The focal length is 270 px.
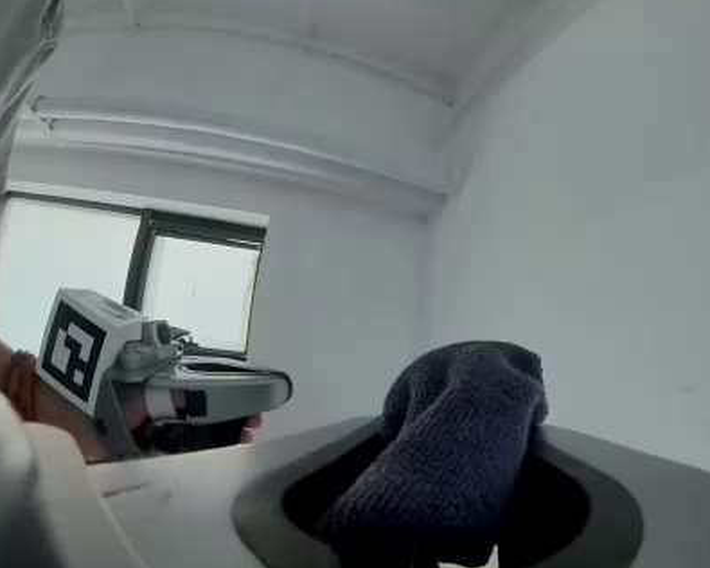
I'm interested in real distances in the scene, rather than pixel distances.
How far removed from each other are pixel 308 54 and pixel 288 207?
3.790 feet

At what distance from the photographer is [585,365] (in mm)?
601

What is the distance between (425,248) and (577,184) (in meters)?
1.194

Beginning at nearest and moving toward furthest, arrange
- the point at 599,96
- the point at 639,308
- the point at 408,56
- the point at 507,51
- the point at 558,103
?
the point at 639,308 < the point at 599,96 < the point at 558,103 < the point at 507,51 < the point at 408,56

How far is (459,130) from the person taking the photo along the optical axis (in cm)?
162.3

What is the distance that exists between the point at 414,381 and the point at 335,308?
1673mm

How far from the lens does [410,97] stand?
180.7 centimetres

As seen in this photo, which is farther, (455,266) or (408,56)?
(408,56)

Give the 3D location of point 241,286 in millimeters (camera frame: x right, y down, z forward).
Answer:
(-811, 17, 1996)

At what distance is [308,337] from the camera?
1720mm

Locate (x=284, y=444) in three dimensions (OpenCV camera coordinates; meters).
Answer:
(-0.024, 0.050, 0.082)

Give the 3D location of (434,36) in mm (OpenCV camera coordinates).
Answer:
(417, -1736, 1468)

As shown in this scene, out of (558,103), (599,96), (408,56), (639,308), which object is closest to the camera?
(639,308)

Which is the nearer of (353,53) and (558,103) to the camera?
(558,103)

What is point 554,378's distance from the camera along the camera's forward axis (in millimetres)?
709

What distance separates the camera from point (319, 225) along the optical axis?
176.9 cm

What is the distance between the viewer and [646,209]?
17.66 inches

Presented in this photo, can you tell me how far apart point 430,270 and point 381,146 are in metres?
0.904

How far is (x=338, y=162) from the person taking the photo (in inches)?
57.75

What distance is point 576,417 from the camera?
1.944 feet

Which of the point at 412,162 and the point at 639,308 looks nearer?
the point at 639,308

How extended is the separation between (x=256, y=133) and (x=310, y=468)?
1573 millimetres

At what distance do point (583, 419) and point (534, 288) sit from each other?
502 millimetres
